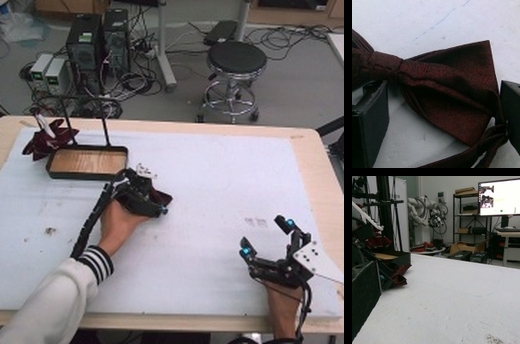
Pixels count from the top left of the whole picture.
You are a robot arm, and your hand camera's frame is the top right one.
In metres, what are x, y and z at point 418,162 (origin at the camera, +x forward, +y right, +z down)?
(0.099, -0.009, 0.040)

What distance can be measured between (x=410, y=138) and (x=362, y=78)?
40 millimetres

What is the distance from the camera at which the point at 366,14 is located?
13.1 centimetres

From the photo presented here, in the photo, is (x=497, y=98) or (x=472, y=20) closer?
(x=497, y=98)

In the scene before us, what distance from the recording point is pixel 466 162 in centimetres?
8.3

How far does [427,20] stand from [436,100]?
62mm

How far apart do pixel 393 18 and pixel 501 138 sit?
0.102 m

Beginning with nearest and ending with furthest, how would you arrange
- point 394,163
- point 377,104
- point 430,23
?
1. point 377,104
2. point 394,163
3. point 430,23

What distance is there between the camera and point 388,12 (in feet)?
0.439

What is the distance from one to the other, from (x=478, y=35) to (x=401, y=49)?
5.4 cm

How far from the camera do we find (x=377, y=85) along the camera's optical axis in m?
0.089

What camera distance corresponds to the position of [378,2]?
0.447ft

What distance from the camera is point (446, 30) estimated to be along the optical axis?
133 mm

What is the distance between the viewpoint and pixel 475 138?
0.095 m

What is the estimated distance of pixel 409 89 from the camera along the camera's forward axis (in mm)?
94

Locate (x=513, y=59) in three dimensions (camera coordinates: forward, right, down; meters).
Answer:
(0.130, 0.051, -0.016)

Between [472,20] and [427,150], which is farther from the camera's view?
[472,20]
